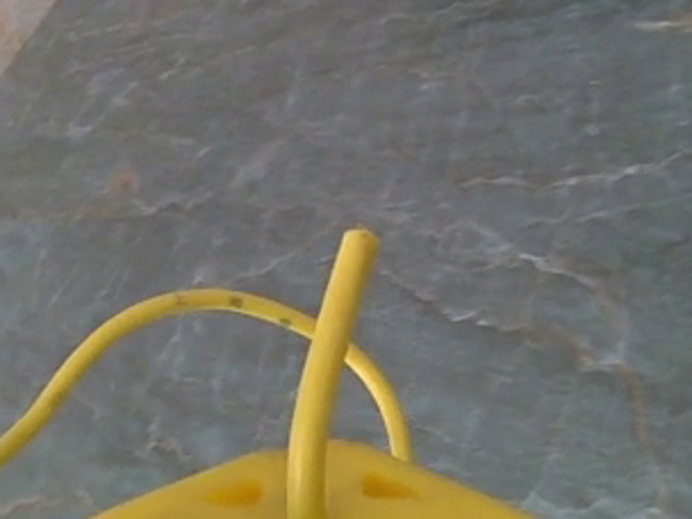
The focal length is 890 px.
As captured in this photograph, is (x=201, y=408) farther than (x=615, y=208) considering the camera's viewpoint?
Yes

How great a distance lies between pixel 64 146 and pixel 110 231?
0.249 ft

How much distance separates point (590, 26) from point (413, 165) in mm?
69

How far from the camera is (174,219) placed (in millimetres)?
342

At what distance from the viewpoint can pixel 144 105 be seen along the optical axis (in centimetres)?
39.1

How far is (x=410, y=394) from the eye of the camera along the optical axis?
249mm

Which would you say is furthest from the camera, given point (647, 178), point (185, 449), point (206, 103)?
point (206, 103)

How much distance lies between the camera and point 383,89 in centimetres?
30.7

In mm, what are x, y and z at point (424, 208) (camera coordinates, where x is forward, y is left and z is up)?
(274, -24, 16)

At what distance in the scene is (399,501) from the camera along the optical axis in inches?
3.17

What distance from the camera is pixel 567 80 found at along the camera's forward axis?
26.5 centimetres

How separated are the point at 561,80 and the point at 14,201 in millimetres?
271

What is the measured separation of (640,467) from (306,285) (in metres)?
0.119

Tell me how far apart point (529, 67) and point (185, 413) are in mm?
155

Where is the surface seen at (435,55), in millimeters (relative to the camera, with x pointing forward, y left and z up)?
(301, -31, 70)

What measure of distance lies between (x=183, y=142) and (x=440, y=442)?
0.181 meters

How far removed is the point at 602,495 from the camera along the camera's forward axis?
209mm

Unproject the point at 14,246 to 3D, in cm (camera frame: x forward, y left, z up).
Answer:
(39.8, 15.0, 0.6)

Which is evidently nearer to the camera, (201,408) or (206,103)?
(201,408)

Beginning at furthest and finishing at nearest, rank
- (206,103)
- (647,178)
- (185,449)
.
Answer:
(206,103) → (185,449) → (647,178)

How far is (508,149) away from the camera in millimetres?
266

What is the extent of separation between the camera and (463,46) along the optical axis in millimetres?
295
